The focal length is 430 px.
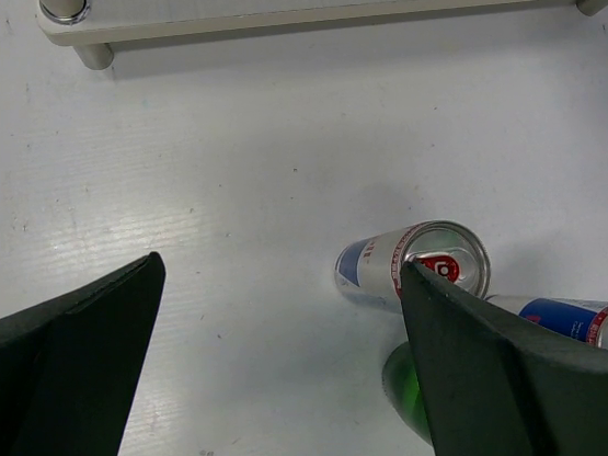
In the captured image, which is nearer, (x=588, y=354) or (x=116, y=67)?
(x=588, y=354)

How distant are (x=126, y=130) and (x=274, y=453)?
269 mm

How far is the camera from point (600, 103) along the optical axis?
40.6 centimetres

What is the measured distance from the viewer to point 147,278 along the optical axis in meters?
0.134

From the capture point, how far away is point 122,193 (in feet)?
1.054

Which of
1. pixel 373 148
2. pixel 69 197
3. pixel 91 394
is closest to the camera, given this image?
pixel 91 394

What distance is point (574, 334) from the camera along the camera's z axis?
246mm

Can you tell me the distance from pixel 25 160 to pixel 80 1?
125 mm

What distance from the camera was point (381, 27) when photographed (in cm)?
37.3

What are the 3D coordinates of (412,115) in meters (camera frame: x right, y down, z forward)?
(0.094, -0.097, 0.370)

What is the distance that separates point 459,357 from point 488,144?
32.7 centimetres

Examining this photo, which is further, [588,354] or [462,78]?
[462,78]

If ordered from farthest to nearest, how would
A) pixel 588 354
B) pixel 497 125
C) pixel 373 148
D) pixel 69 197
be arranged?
pixel 497 125
pixel 373 148
pixel 69 197
pixel 588 354

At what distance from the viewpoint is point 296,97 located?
0.353 metres

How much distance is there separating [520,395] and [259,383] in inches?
10.89

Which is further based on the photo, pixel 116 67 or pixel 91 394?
pixel 116 67

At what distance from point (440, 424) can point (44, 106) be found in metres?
0.342

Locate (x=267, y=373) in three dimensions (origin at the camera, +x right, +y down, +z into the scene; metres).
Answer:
(-0.027, 0.110, 0.326)

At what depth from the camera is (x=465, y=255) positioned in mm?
222

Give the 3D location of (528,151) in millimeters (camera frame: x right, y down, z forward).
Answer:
(203, -69, 386)

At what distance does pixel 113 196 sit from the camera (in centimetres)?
32.0

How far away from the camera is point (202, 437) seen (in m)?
0.313

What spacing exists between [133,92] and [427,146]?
24.6 cm
